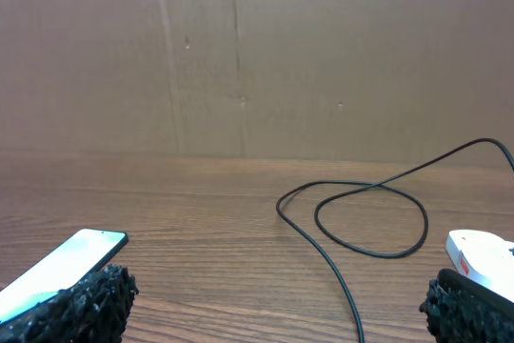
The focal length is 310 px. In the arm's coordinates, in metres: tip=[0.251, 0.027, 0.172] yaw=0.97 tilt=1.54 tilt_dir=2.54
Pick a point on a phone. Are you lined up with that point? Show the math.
Phone: pixel (83, 253)
Going straight down, the gripper lands: below the picture
Error right in the picture: about -0.249 m
Error up in the picture: about 0.217 m
Picture right, in the arm's axes = (cos(yaw), sin(yaw)) = (cos(0.97), sin(0.97)) = (0.565, 0.825)
Picture up, in the arm's axes = (-sin(yaw), cos(yaw)) = (-0.825, 0.565)
Move = error right * picture right + error up * picture up = -0.249 * (0.565, 0.825) + 0.217 * (-0.825, 0.565) = (-0.320, -0.083) m
Goal = tip + move = (0.251, 0.027) + (-0.320, -0.083) = (-0.069, -0.056) m
Length of the move = sqrt((-0.320)^2 + (-0.083)^2) = 0.331 m
Lined up (within 0.02 m)? 0.331 >= 0.02, so no
